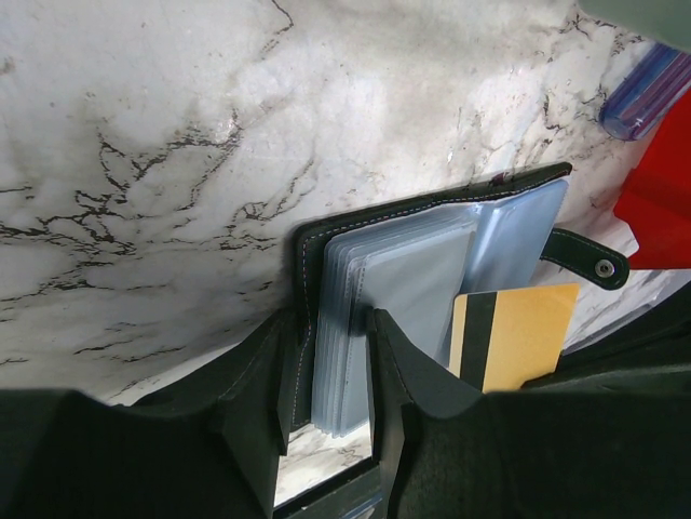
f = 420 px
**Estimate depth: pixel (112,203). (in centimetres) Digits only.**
9.3

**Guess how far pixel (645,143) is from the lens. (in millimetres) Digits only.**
255

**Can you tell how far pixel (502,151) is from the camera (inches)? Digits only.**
6.7

